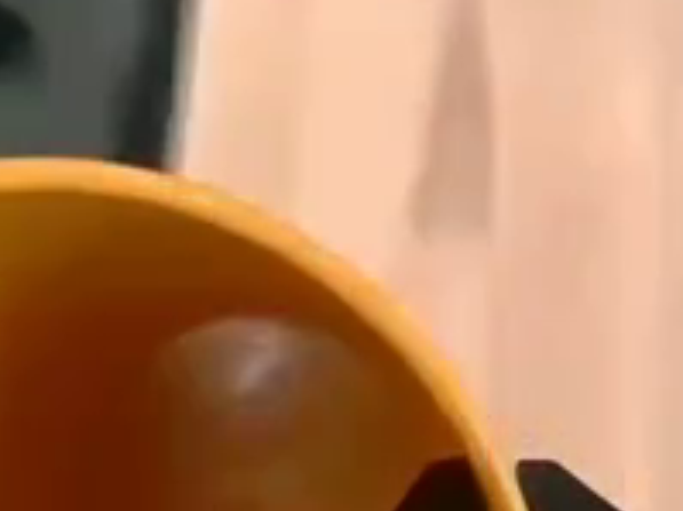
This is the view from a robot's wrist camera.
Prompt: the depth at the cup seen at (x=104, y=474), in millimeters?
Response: 142 mm

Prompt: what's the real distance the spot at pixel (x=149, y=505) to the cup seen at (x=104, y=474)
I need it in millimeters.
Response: 7 mm

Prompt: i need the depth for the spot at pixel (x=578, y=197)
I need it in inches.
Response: 16.0 in

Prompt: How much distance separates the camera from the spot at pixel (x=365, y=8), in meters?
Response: 0.458 m

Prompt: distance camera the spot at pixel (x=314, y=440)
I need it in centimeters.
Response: 14.3 cm

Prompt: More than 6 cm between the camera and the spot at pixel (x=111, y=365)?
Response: yes

